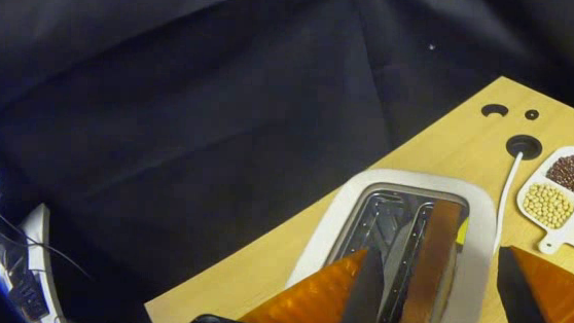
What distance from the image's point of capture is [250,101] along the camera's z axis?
75.2cm

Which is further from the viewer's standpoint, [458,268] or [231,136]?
[231,136]

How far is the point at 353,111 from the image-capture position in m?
0.872

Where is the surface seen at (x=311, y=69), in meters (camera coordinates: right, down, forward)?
(0.048, -0.243, 0.769)

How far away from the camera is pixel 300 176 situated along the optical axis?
902mm

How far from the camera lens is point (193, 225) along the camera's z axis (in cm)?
84.6

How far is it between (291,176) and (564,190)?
662mm

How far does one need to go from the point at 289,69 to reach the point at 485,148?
48.1 centimetres

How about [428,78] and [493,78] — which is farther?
[428,78]

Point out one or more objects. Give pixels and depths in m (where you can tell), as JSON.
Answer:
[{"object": "white toaster", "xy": [466, 255], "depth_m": 0.185}, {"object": "white cable", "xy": [506, 192]}, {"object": "wooden table", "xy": [485, 137], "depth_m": 0.449}]

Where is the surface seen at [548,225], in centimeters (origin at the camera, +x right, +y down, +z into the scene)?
(28.6, 9.8, 29.5)

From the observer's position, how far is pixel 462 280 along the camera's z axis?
0.175 metres

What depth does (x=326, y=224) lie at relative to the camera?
246 mm

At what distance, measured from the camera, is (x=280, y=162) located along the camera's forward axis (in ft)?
2.820

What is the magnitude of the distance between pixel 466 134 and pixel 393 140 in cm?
47.2

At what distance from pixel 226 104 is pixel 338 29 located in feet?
1.081

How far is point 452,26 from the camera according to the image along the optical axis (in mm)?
616

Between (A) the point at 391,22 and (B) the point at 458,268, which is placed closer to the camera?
(B) the point at 458,268
